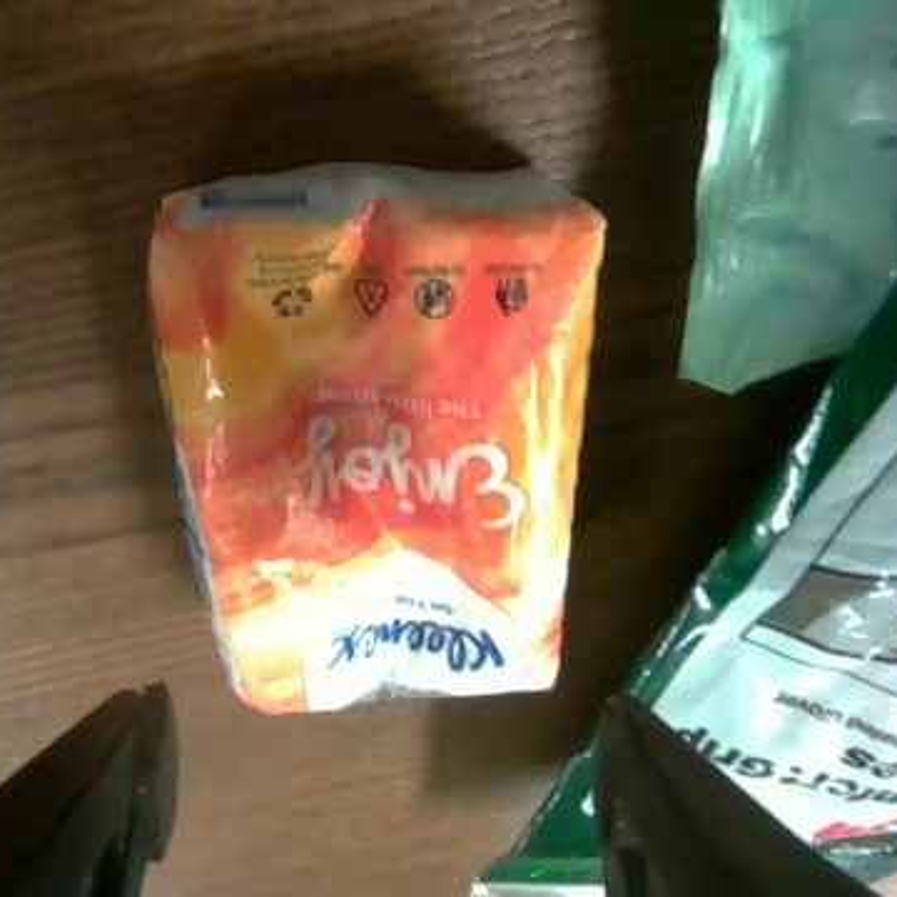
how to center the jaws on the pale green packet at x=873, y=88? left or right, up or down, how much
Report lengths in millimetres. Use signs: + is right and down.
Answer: [+56, -70]
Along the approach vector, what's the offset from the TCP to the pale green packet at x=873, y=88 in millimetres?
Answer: 25
